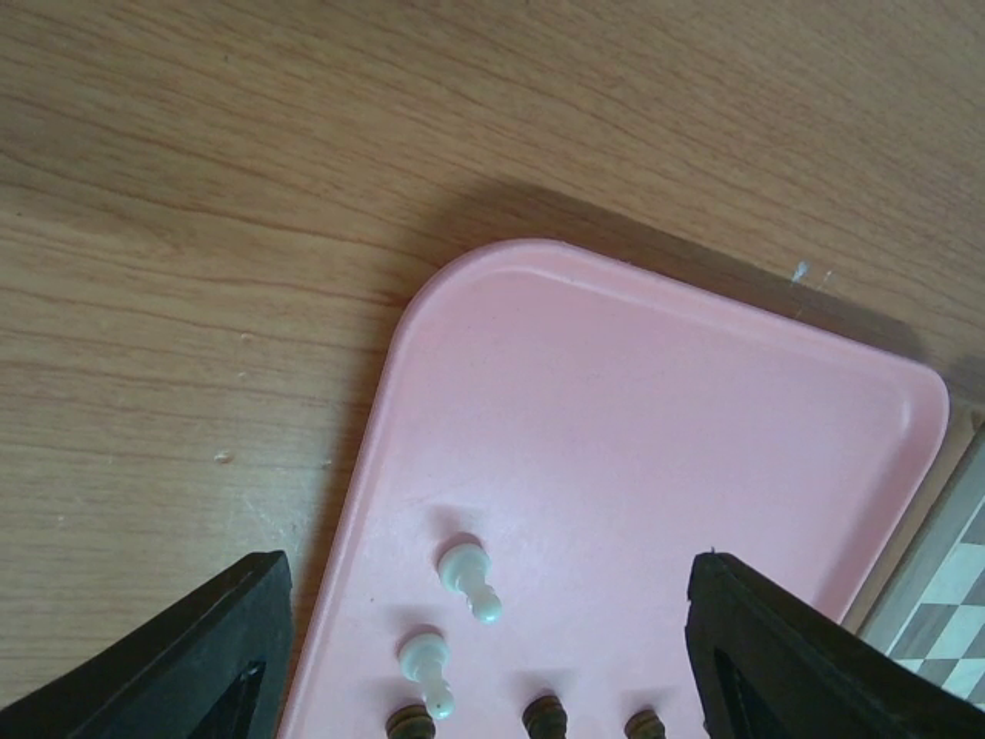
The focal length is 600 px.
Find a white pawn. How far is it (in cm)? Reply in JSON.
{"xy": [464, 568], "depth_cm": 17.4}
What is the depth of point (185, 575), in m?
0.15
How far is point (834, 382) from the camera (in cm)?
21.2
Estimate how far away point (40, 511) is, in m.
0.14
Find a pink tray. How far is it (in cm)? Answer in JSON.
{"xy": [607, 419], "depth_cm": 18.2}
